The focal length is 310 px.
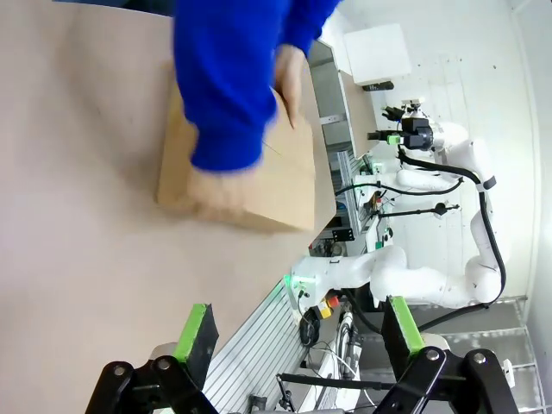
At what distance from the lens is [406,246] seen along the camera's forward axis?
353.1cm

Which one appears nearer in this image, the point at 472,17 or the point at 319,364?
the point at 319,364

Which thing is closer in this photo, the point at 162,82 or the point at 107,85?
the point at 107,85

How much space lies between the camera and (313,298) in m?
1.08

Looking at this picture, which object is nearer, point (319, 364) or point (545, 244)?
point (319, 364)

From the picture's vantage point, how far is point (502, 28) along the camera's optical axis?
2.17 meters

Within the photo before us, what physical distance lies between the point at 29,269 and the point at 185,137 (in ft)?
0.89

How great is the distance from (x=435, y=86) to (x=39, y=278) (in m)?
3.42

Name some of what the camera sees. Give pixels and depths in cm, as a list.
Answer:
- box (288, 163): 61.0 cm

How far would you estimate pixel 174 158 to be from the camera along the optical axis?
431 mm

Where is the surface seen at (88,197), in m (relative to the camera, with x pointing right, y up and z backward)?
(-0.229, 0.018, -0.334)

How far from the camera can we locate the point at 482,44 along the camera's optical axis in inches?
92.44

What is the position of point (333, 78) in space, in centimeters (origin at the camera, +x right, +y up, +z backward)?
(57.1, 133.4, -292.0)

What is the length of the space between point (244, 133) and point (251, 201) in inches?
6.66

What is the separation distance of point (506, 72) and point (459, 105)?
0.68 m

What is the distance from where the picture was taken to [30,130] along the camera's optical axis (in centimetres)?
26.3

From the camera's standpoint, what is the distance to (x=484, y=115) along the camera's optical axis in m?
2.61

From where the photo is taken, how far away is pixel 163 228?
17.38 inches
